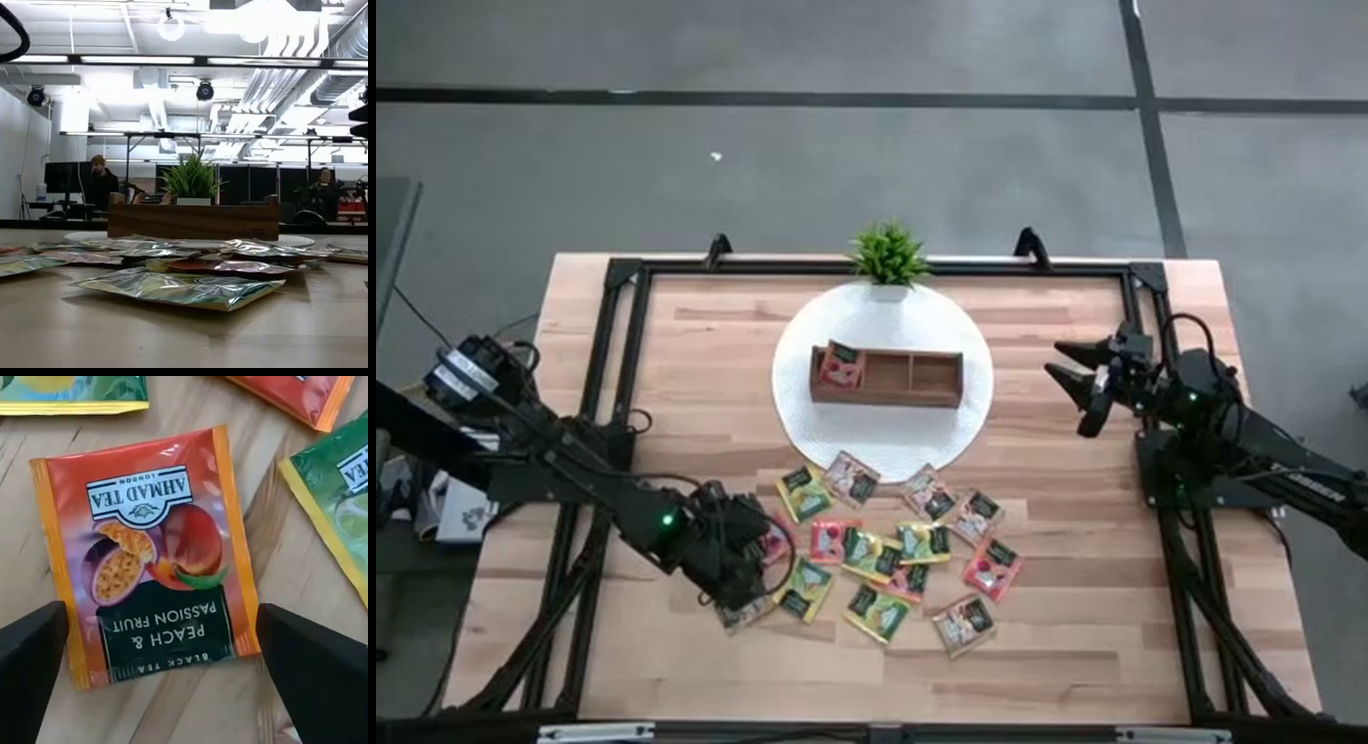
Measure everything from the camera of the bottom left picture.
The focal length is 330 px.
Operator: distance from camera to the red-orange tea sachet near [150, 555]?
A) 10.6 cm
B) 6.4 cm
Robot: A
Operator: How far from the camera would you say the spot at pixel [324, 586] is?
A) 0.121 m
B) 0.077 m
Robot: A
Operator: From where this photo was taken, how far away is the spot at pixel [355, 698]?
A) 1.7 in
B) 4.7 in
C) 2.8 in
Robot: C
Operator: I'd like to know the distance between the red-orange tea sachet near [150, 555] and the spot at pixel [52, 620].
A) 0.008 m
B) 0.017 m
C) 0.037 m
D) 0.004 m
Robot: C
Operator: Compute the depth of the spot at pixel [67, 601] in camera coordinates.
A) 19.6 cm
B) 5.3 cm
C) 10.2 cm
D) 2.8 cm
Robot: C
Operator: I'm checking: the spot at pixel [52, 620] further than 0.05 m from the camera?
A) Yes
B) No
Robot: A
